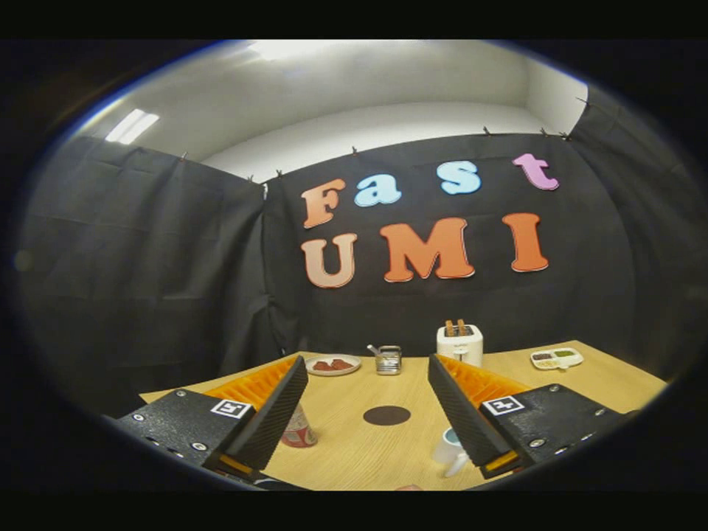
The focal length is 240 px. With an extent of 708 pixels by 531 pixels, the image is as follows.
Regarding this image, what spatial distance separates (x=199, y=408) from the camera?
60 mm

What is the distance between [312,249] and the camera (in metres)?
1.12

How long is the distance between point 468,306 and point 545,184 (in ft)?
2.22

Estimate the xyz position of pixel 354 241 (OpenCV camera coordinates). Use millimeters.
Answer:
(1, -118, 1031)

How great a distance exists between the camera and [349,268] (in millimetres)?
1026

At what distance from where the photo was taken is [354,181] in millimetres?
1071

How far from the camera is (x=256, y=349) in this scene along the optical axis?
1073mm

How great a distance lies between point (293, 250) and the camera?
1186 mm

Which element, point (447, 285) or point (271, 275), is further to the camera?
point (271, 275)

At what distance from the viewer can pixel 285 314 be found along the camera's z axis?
3.763 feet

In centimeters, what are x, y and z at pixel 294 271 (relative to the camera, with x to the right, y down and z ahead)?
(-29.4, 3.4, 117.2)

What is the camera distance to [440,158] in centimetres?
90.9

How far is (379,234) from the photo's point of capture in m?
0.99

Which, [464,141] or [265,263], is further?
[265,263]

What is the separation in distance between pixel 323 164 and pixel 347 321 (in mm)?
909

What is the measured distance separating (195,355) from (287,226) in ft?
2.89

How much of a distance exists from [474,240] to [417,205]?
11.10 inches

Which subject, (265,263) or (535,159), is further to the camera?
(265,263)

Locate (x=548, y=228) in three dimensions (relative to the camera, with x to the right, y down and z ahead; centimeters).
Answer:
(73.6, -17.4, 69.2)

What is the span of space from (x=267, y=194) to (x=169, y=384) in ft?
4.22

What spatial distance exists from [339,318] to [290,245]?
49.8 cm
